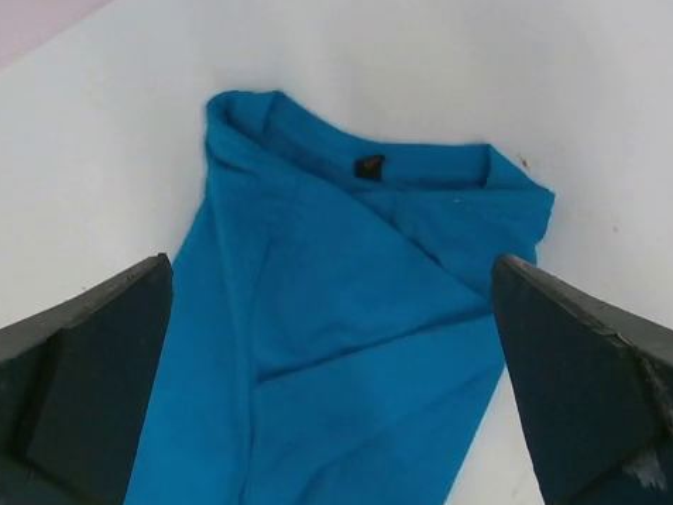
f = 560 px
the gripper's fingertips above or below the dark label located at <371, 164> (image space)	below
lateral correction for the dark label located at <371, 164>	1.0 inches to the right
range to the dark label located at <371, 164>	13.8 inches
